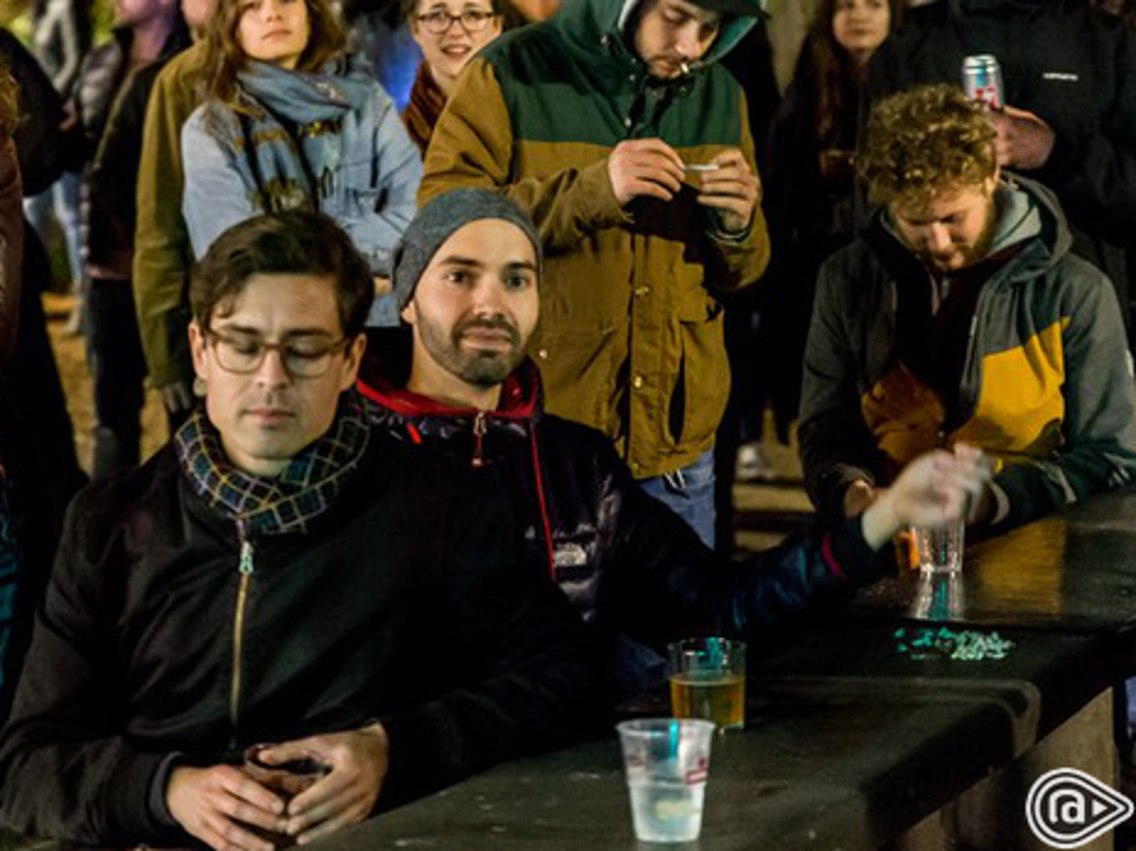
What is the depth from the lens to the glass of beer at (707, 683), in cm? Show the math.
Edges: (717, 636), (717, 728)
True size across the line of sight ≈ 13.6 cm
Size in the image = 728 - 636 = 92 px
Focal length ≈ 2800 px
Distance from the camera = focal length * true size / size in the image = 2800 * 13.6 / 92 = 413.9 cm
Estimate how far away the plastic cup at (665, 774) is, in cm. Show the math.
Edges: (665, 718), (665, 845)
True size across the line of sight ≈ 16.5 cm
Size in the image = 845 - 718 = 127 px
Distance from the camera = focal length * true size / size in the image = 2800 * 16.5 / 127 = 363.8 cm
